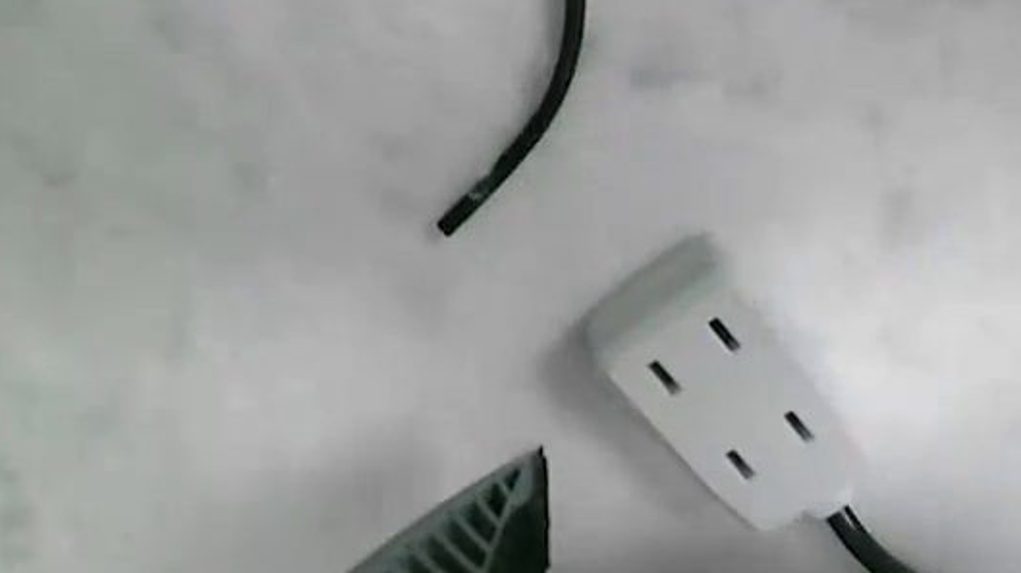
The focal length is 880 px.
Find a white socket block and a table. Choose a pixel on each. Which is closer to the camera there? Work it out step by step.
White socket block: at (724, 384), depth: about 16.2 cm
Table: at (985, 85), depth: about 14.1 cm
Compare the depths: 14.1 < 16.2
Answer: table
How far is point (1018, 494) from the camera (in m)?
0.173
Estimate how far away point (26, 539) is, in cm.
17.4
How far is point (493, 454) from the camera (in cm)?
16.9
